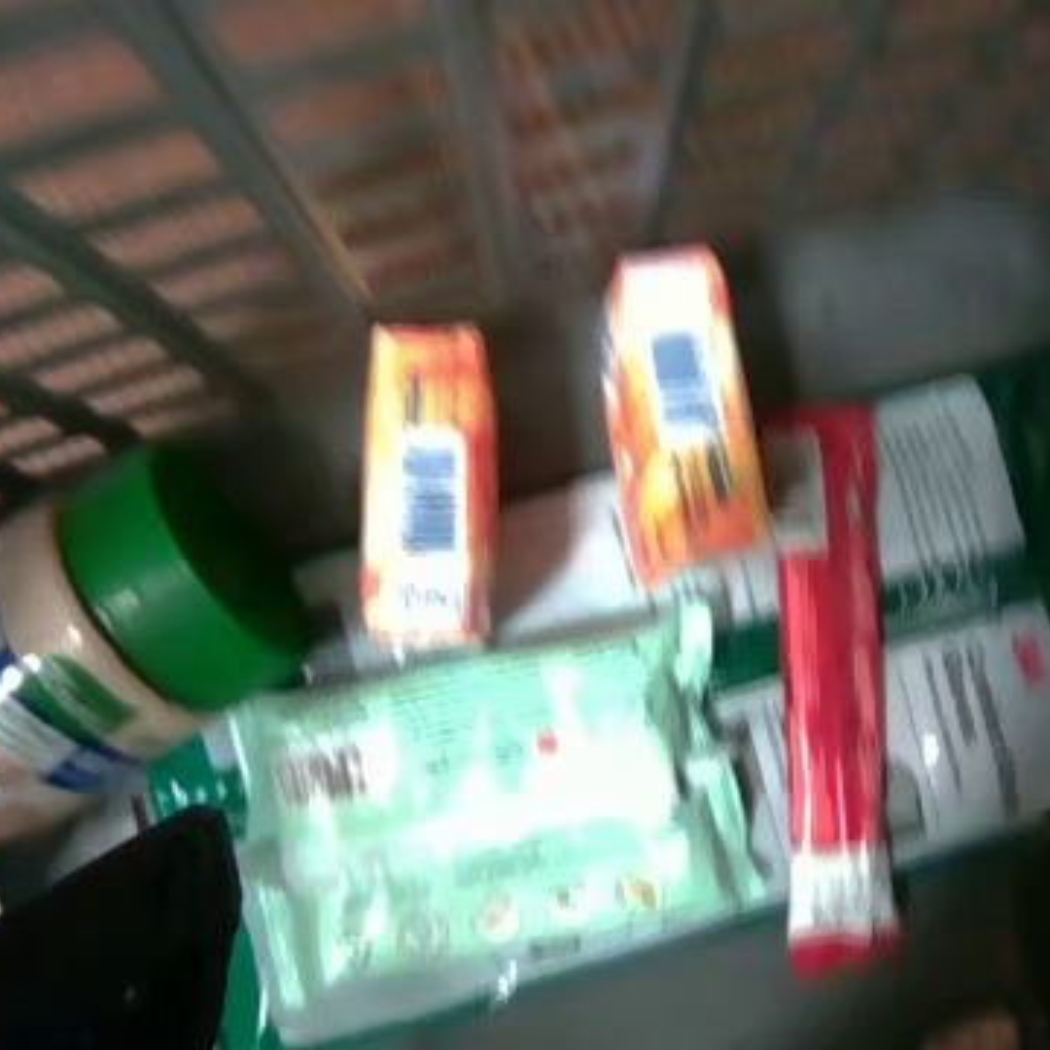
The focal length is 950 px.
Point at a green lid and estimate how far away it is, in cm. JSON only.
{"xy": [182, 581], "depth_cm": 20.3}
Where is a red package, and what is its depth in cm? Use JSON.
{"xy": [823, 447], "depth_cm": 27.0}
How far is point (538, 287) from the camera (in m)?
0.243
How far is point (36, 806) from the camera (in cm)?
21.6
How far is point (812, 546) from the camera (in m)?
0.265
